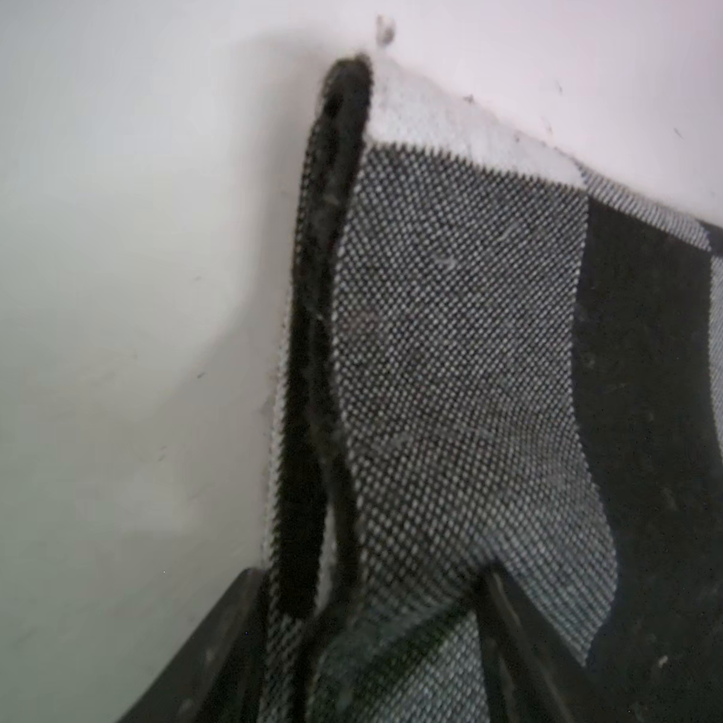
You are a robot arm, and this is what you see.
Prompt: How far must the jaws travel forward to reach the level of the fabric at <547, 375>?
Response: In the pointing direction, the distance still to close between the jaws and the fabric at <547, 375> is 3.6 cm.

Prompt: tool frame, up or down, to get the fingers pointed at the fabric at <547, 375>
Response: In the tool frame, pointing straight at the fabric at <547, 375> requires the gripper to move up.

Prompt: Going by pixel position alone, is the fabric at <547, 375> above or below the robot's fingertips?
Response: In the image, the fabric at <547, 375> is above the robot's fingertips.

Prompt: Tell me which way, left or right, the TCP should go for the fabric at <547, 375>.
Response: To center on the fabric at <547, 375>, the arm must translate right.

